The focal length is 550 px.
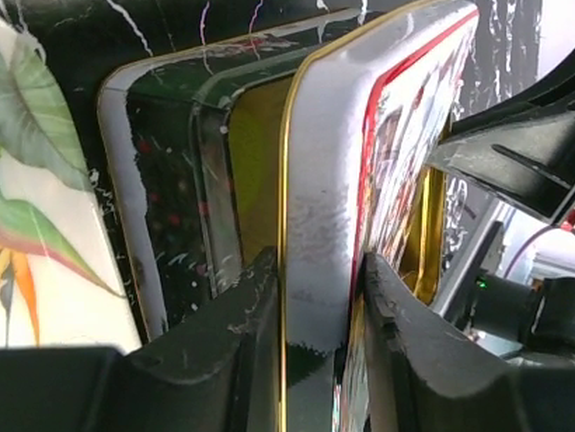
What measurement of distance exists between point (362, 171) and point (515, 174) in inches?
8.36

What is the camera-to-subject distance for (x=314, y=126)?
106mm

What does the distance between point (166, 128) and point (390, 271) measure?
0.263 feet

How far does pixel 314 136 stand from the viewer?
0.107 m

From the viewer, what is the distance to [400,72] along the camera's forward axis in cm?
12.8

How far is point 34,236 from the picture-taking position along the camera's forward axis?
0.548 feet

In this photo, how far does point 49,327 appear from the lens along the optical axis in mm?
180

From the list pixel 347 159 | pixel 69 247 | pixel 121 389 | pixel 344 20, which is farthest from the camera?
pixel 344 20

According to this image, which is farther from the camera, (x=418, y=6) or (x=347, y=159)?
(x=418, y=6)

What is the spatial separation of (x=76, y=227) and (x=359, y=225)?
0.090m

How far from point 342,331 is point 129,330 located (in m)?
0.090

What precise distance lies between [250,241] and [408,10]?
9.1 centimetres

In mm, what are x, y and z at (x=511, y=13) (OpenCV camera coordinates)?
(215, -195, 499)

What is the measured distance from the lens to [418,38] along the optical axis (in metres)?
0.144

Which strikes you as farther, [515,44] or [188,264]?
[515,44]

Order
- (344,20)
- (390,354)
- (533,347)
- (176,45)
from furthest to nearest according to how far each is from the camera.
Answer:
1. (533,347)
2. (344,20)
3. (176,45)
4. (390,354)

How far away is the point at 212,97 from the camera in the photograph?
0.489ft

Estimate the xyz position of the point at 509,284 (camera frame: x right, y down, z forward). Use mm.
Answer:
(235, 72, 565)

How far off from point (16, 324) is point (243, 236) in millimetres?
73

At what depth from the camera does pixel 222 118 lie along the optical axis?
0.145 meters

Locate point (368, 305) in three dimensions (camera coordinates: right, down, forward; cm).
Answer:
(1.6, 1.7, 10.8)

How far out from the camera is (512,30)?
516mm

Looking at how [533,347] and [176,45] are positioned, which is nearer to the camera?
[176,45]
